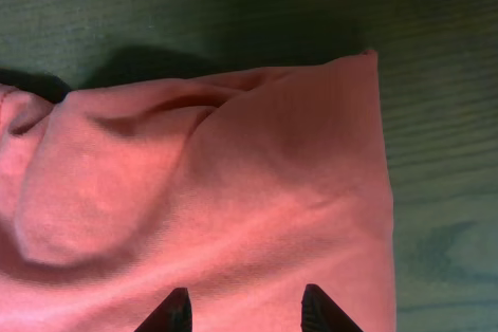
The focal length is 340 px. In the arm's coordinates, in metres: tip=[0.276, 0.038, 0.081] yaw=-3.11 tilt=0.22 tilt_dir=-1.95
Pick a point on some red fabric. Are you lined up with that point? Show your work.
Red fabric: at (199, 184)
Where the gripper would land: (232, 234)
Gap right in the image ≈ -0.014 m
Gap up in the image ≈ 0.022 m
Image right, in the arm's axes = (cos(yaw), sin(yaw)) = (cos(-3.11), sin(-3.11)) = (-1.000, -0.032)
Image up, in the arm's axes = (-sin(yaw), cos(yaw)) = (0.032, -1.000)
Move = gap right * image right + gap up * image up = -0.014 * (-1.000, -0.032) + 0.022 * (0.032, -1.000) = (0.015, -0.022) m
Goal = tip + move = (0.276, 0.038) + (0.015, -0.022) = (0.291, 0.016) m
Distance to move = sqrt(0.015^2 + (-0.022)^2) = 0.027 m
Lined up (within 0.02 m)? 0.027 >= 0.02, so no
